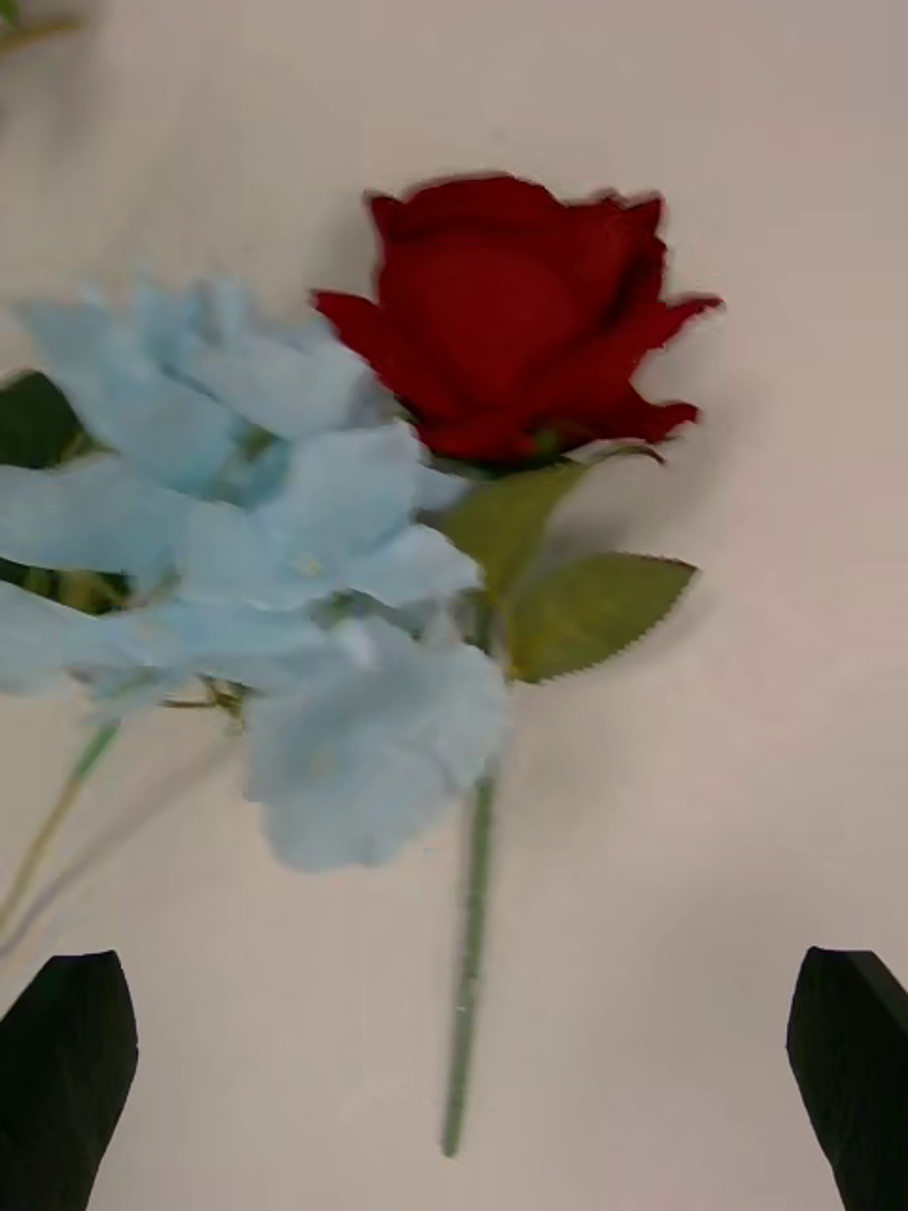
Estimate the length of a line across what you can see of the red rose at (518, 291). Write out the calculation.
Real size ≈ 5.9 cm
Edges: (494, 466), (533, 183)
Size in pixels = √((533 - 494)² + (466 - 183)²) = 286 px
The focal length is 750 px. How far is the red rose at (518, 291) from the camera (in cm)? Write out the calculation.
Depth = focal length · real size / size in pixels = 750 · 5.9 / 286 = 15.5 cm
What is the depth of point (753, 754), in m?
0.232
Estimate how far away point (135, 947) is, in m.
0.288
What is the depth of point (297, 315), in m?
0.217
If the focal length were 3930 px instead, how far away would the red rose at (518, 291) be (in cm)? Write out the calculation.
Depth = focal length · real size / size in pixels = 3930 · 5.9 / 286 = 81.1 cm
